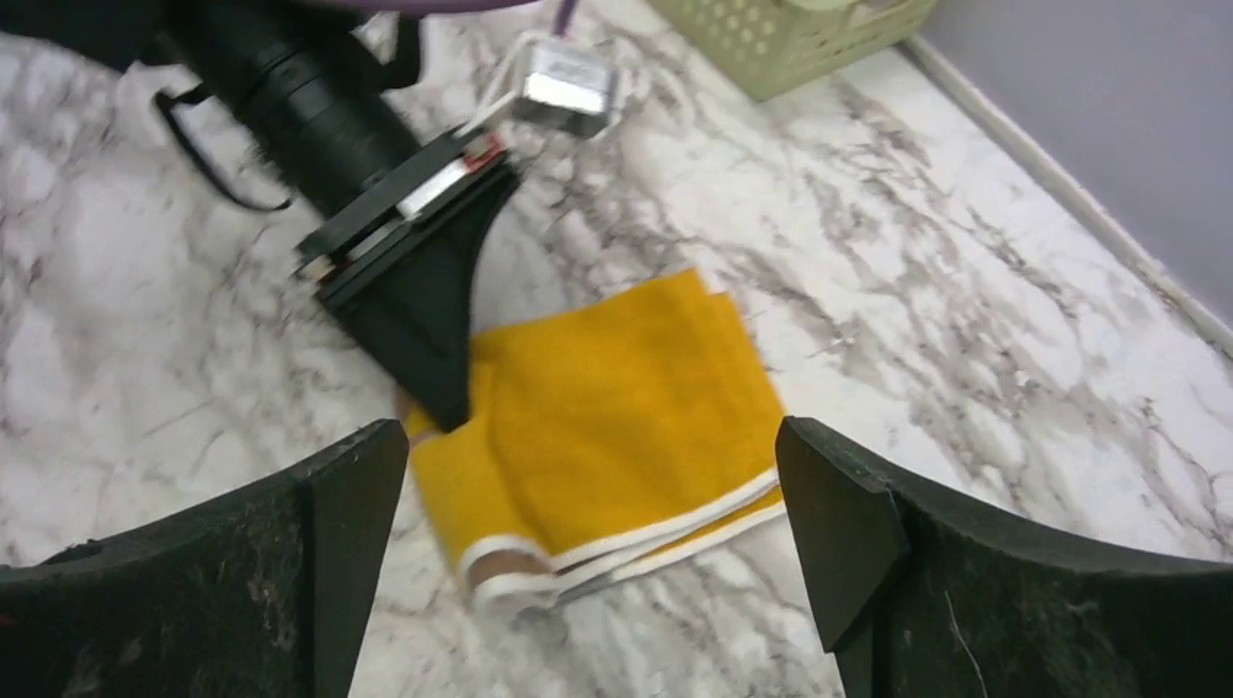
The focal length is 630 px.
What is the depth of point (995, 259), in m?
0.42
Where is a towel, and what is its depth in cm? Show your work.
Pixel: (601, 473)
Edges: (423, 501), (770, 382)
Size in the image = sqrt((770 - 423)^2 + (501 - 382)^2) = 367 px
Actual size: about 18.0 cm
Distance = focal length * actual size / size in the image = 630 * 18.0 / 367 = 30.9 cm
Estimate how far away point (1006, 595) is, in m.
0.06
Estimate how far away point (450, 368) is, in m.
0.28
